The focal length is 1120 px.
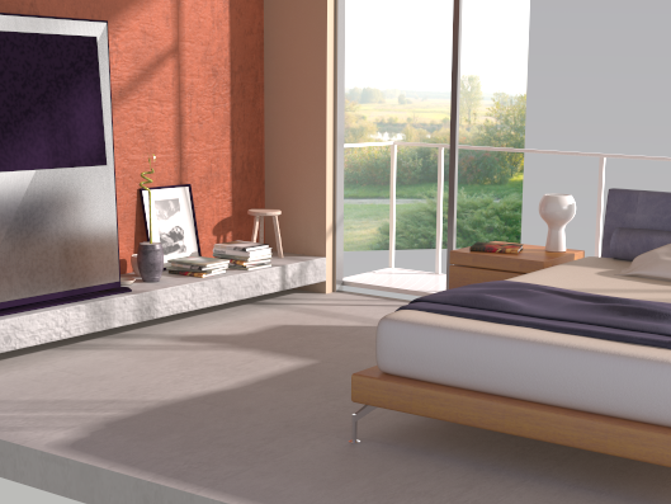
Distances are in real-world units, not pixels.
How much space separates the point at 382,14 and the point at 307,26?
17.7m

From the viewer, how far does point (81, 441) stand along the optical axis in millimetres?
4933

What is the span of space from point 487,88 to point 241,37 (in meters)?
18.6

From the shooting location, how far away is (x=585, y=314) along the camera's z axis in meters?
4.71

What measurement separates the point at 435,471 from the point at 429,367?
434mm

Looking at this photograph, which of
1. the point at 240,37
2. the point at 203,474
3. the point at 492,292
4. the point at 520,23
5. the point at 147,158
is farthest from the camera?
the point at 520,23

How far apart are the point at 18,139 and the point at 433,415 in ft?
9.65

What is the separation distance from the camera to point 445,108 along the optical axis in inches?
1025

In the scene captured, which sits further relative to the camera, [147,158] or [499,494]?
[147,158]

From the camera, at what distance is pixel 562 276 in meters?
5.82

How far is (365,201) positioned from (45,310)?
64.9 ft

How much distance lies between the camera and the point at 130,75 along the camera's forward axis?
741 cm

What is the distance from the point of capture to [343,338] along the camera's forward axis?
689cm

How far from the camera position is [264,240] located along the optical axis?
340 inches

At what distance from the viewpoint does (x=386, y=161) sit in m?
25.9

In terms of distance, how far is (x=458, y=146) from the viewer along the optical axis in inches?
335

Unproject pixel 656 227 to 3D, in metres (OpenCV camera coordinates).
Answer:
(1.85, -0.14, 6.38)

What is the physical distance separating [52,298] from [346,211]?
19.5 m

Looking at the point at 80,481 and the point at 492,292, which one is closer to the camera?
the point at 80,481

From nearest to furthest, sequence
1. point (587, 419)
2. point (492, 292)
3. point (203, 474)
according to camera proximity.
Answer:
point (587, 419) < point (203, 474) < point (492, 292)

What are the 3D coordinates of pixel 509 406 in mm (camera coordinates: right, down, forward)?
(688, 613, 4401)

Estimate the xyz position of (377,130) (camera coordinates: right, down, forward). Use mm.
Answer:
(962, -2763, 25740)

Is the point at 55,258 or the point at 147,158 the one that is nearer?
the point at 55,258
